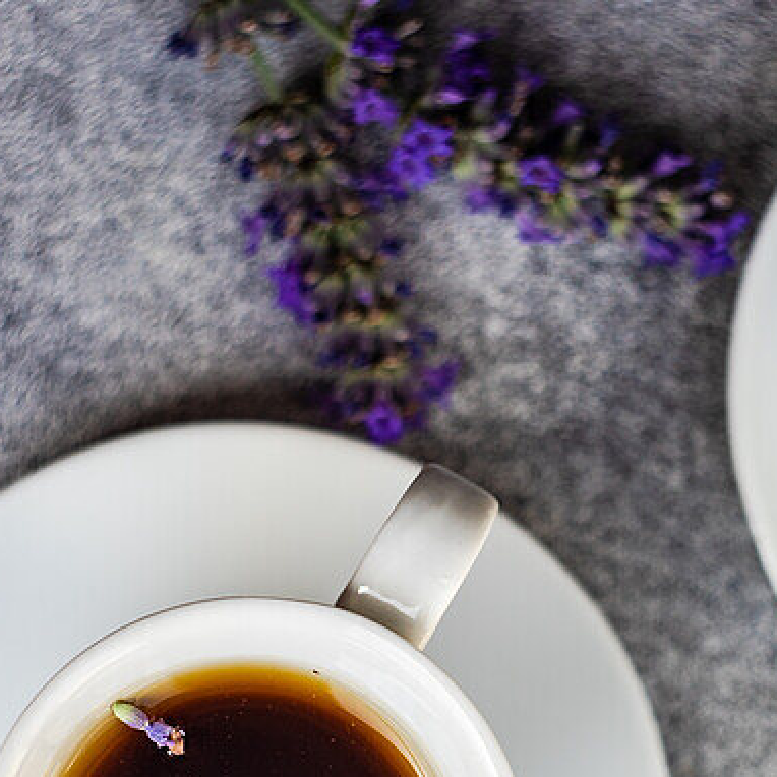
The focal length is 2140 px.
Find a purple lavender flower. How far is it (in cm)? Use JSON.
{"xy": [535, 151], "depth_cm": 32.5}
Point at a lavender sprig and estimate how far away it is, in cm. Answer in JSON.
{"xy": [405, 153], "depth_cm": 32.3}
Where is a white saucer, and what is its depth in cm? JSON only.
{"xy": [131, 572], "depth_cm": 30.4}
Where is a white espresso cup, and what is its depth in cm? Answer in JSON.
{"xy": [401, 708], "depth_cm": 28.0}
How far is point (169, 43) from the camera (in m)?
0.331
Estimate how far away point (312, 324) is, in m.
0.334
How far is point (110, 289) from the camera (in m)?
0.336
